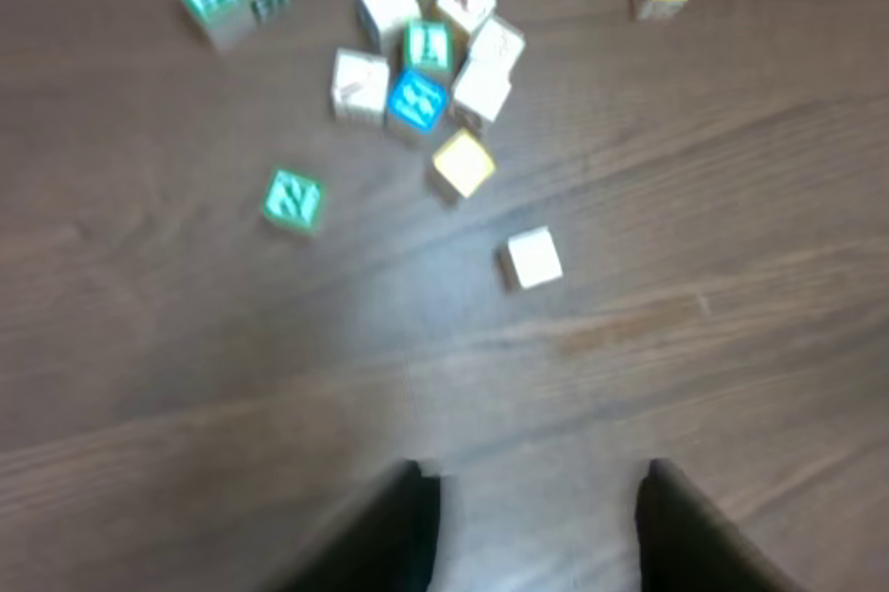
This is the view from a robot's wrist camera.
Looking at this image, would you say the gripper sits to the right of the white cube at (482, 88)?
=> Yes.
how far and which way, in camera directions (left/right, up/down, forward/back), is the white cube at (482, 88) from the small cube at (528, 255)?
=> Left 0.029 m, then up 0.108 m, then back 0.003 m.
